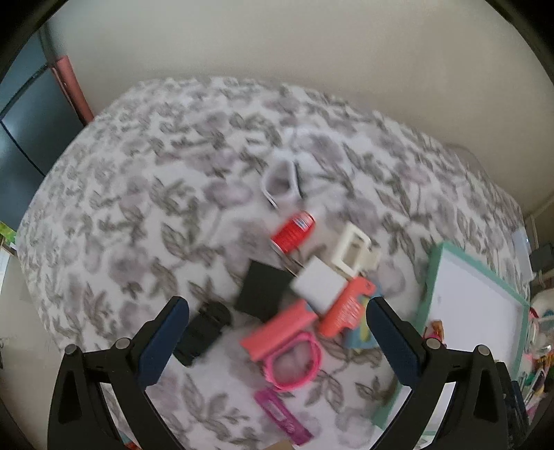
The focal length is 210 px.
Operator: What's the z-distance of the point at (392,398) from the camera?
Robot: 144 mm
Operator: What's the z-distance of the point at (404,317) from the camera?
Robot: 201 mm
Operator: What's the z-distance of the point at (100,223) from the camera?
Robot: 256 mm
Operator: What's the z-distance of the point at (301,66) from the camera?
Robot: 362 mm
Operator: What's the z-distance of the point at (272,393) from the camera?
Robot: 172 mm
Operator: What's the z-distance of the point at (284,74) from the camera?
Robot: 393 mm
